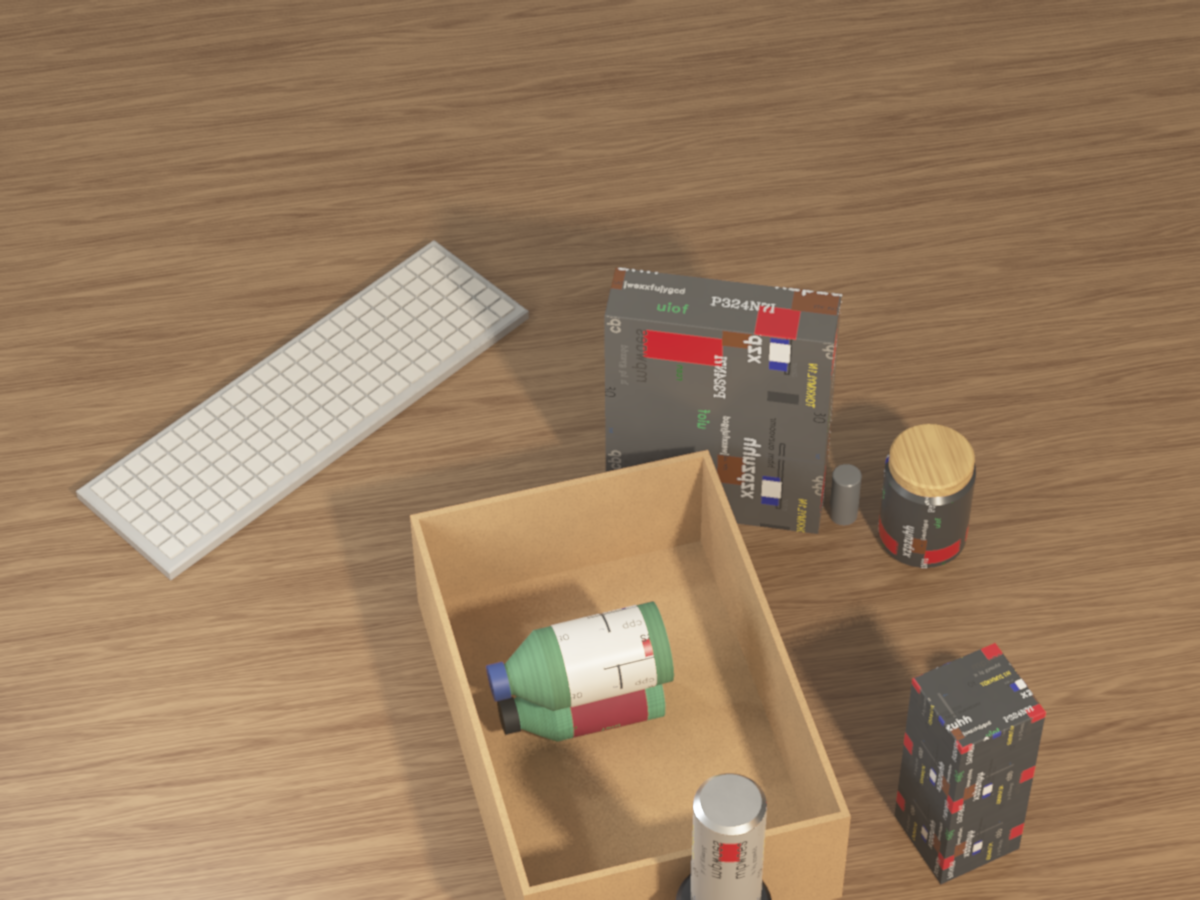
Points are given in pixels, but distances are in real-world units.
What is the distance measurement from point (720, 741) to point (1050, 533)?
37.0cm

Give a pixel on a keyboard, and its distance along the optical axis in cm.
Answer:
(300, 409), 264.3 cm

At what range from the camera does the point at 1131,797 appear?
2.393 metres

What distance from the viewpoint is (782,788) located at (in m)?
2.397

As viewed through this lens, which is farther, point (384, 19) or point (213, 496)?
point (384, 19)

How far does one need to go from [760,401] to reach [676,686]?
25.2cm

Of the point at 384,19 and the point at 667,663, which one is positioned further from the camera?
the point at 384,19

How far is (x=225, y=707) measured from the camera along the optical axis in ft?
8.058

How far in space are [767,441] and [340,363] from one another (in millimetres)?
435

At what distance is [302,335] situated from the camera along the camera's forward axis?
270.5cm

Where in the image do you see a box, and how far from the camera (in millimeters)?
[725,387], 2438 millimeters

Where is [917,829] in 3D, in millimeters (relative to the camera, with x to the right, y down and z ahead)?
(256, 306, 2343)

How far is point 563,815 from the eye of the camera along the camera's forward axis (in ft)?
7.815

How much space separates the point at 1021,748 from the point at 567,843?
0.384 metres

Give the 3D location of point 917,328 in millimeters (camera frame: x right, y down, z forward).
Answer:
(297, -114, 2724)

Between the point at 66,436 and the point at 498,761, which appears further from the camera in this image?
the point at 66,436

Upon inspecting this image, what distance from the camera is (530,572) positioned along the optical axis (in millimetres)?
2529

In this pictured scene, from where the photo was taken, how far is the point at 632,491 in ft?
8.141

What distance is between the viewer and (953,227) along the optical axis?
9.208 ft
